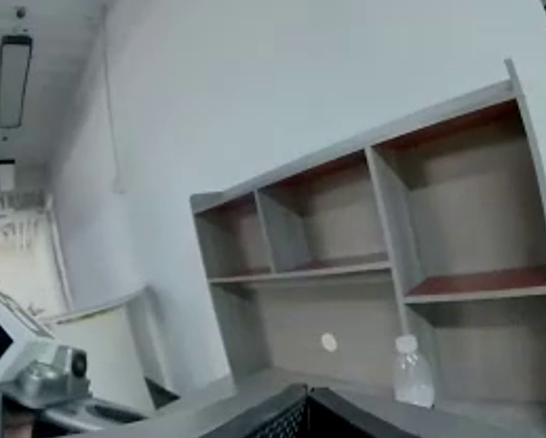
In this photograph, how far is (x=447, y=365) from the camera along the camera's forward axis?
1.839 feet

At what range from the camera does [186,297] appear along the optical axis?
4.265 ft

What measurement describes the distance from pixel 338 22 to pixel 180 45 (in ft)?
2.40

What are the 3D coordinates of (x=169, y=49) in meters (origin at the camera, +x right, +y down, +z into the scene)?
(-0.426, -0.682, 1.197)

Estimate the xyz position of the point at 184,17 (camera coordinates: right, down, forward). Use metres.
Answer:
(-0.352, -0.769, 1.110)

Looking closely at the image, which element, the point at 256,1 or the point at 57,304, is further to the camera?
the point at 57,304

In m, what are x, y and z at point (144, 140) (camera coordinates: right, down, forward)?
(-0.593, -0.362, 1.418)

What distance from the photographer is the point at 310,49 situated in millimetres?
717

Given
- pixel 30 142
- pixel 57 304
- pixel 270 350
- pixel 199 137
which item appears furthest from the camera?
pixel 57 304

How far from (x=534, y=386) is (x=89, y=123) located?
2.64 m

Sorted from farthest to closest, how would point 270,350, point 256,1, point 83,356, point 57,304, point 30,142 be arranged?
point 57,304
point 30,142
point 270,350
point 256,1
point 83,356

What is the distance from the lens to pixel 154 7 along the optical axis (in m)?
1.28

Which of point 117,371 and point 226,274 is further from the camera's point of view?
point 117,371

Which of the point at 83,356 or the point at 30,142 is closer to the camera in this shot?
the point at 83,356

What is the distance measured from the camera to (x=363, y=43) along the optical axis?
619mm

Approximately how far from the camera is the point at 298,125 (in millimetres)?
772

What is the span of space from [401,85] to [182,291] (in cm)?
113.2

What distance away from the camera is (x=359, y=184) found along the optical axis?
671 mm

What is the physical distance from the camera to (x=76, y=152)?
2.44 metres

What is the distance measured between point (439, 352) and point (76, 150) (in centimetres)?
281.8

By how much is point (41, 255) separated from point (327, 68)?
16.752 feet

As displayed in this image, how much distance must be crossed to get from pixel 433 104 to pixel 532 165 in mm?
211

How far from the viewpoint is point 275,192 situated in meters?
0.76
